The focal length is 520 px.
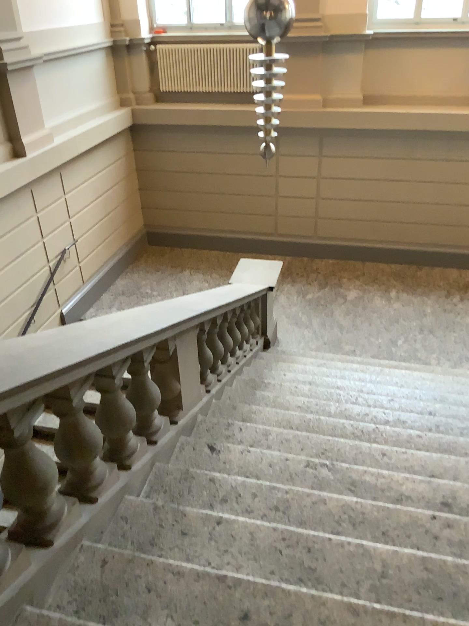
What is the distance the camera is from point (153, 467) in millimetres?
2592

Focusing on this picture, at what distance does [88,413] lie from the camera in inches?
81.3

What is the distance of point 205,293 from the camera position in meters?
3.47

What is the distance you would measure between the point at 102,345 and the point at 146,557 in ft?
2.61

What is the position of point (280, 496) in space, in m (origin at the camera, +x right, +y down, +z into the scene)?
(0.22, 0.90, 2.45)

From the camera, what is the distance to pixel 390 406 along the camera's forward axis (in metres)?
3.88

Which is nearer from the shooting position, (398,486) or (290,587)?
(290,587)

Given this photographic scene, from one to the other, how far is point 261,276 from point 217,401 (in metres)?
1.26

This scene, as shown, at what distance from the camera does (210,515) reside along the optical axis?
2.21 metres

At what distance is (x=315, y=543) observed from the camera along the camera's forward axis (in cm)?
208

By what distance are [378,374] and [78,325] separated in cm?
344

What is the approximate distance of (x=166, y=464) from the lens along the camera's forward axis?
2.65 m

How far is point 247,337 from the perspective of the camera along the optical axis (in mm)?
4887

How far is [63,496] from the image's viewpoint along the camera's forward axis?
6.43ft

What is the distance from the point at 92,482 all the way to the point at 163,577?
0.52 metres

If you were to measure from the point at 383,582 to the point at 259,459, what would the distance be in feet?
3.44

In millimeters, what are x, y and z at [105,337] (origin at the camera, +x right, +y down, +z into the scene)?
(-486, 118, 1958)

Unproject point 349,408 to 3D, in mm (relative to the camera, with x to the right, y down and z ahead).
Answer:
(843, 743, 3768)

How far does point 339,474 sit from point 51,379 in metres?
1.74
